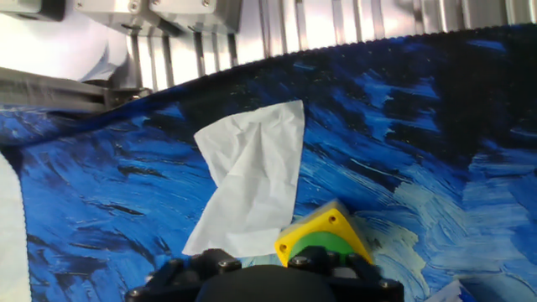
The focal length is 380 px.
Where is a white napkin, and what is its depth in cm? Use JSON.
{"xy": [250, 143], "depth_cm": 41.5}
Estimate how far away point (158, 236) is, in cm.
44.2
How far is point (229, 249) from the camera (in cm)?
42.0
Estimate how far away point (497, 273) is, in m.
0.368
